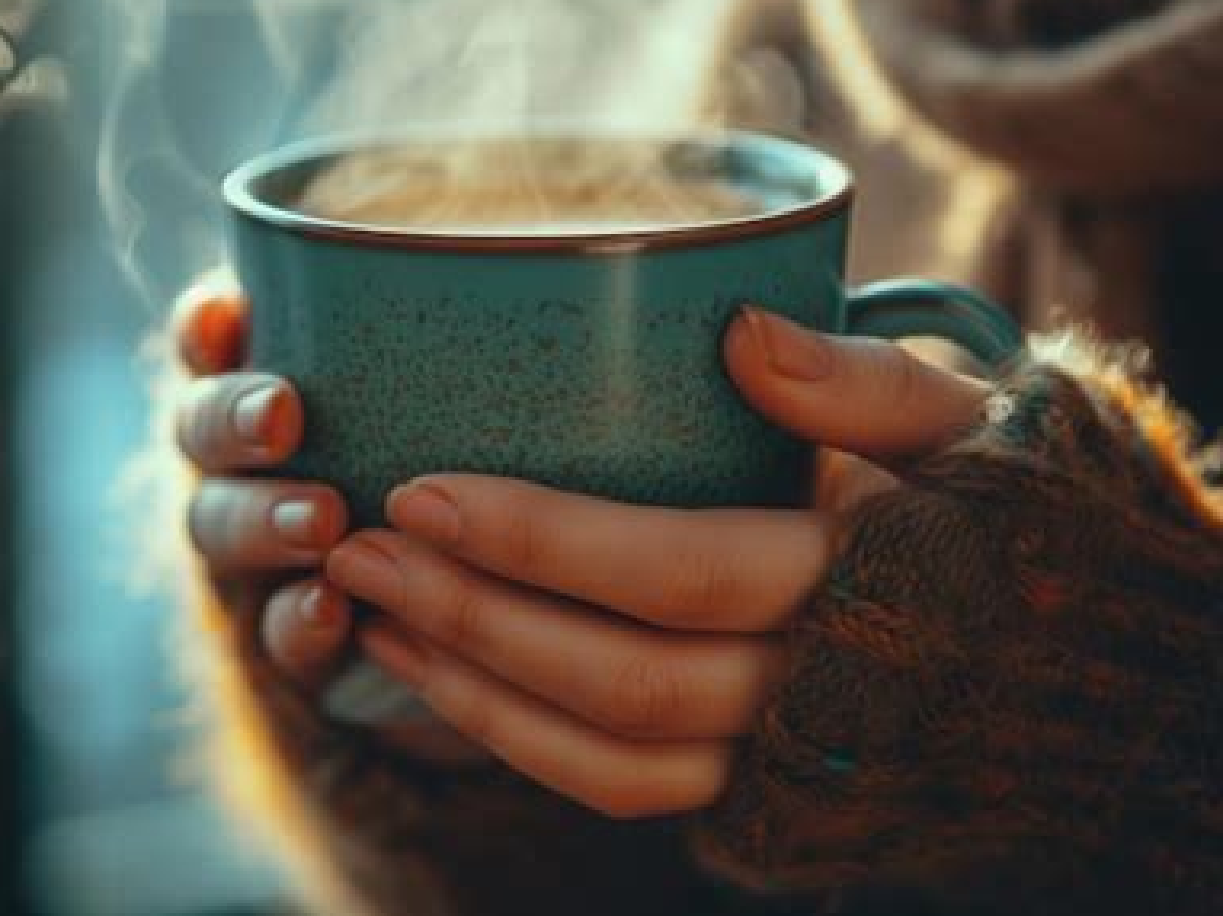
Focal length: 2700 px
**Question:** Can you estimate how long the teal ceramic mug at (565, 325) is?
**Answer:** 11.4 centimeters

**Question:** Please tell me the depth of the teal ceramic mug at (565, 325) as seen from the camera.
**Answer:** 40.3 centimeters

